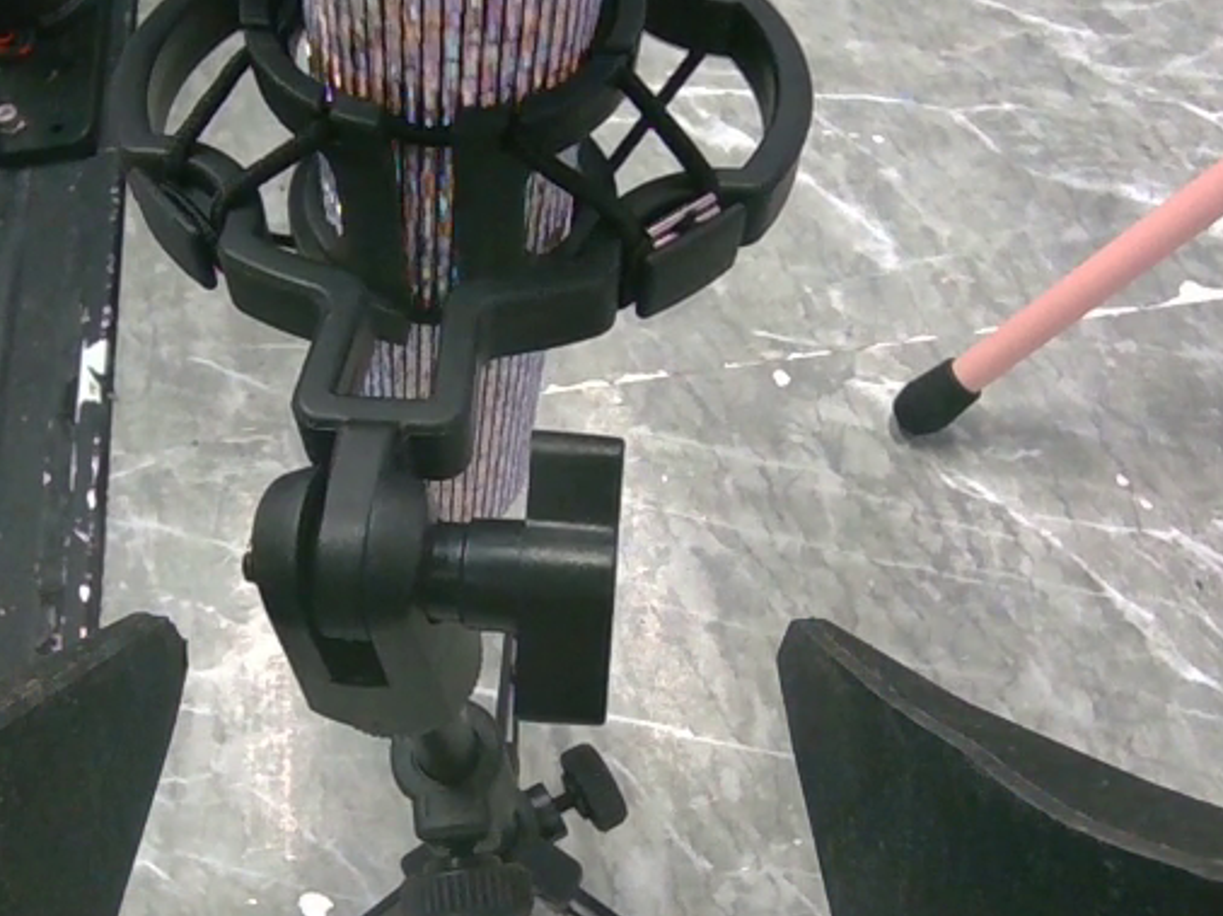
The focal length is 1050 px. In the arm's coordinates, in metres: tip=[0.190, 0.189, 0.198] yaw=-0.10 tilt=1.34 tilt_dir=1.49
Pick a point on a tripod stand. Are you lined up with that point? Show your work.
Tripod stand: at (390, 583)
Spot straight below the gripper: (471, 644)
Error right in the picture ≈ -0.002 m
Error up in the picture ≈ -0.010 m, ignoring height (the point only appears above the landing spot because of the viewpoint)
Picture right, in the arm's axes = (cos(yaw), sin(yaw)) = (cos(-0.10), sin(-0.10)) = (0.995, -0.100)
Picture up, in the arm's axes = (-sin(yaw), cos(yaw)) = (0.100, 0.995)
Move = error right · picture right + error up · picture up = -0.002 · (0.995, -0.100) + (-0.010) · (0.100, 0.995) = (-0.003, -0.010) m
New position = tip + move = (0.190, 0.189) + (-0.003, -0.010) = (0.187, 0.179) m
Length of the move = √((-0.003)² + (-0.010)²) = 0.010 m
Lined up (within 0.02 m)? 0.010 < 0.02, so yes
